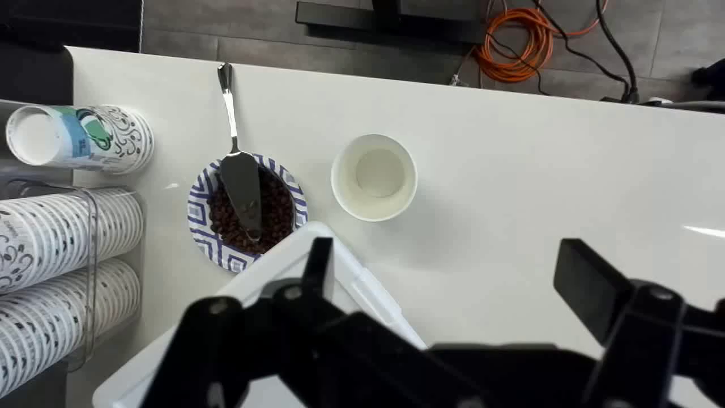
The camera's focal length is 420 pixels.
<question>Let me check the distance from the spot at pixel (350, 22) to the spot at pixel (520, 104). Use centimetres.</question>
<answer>90.3 cm</answer>
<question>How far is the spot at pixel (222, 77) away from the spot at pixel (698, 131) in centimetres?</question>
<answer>56.9 cm</answer>
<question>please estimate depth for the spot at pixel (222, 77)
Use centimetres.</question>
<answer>51.8 cm</answer>
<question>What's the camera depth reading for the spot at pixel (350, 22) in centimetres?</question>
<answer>125.5 cm</answer>
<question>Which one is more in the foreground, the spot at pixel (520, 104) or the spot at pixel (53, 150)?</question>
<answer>the spot at pixel (53, 150)</answer>
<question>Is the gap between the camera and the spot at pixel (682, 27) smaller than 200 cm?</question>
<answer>yes</answer>
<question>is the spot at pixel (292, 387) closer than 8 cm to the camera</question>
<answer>no</answer>
